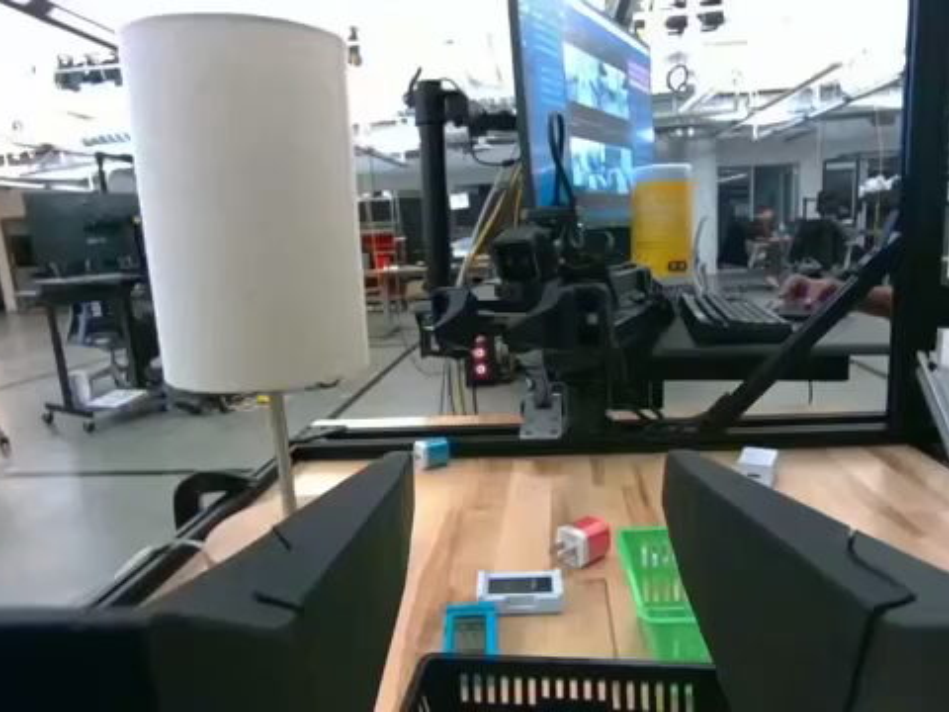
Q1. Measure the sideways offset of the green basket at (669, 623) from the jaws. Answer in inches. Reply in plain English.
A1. About 4.0 in right.

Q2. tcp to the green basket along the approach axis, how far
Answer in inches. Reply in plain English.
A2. Still 8.4 in.

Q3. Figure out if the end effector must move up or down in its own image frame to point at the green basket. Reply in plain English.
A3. Down in the wrist-cam view.

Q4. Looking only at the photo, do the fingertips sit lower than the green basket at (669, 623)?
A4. No.

